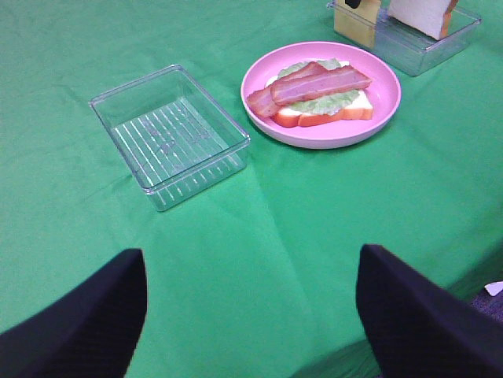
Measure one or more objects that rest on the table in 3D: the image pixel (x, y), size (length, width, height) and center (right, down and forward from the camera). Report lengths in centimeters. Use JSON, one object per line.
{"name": "clear plastic basket", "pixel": [177, 142], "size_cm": [19.2, 13.2, 4.8], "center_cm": [-10.3, -7.3, 49.1]}

